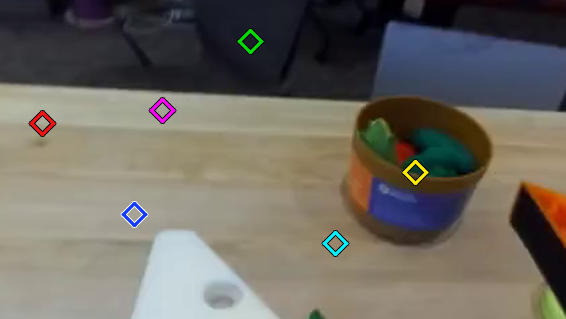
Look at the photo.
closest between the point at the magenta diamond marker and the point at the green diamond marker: The point at the magenta diamond marker
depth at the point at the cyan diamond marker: 49.6 centimeters
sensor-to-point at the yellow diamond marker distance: 47.5 centimeters
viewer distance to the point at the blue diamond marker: 50.7 centimeters
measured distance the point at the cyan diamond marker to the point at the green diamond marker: 97.7 centimeters
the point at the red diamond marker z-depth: 61.3 centimeters
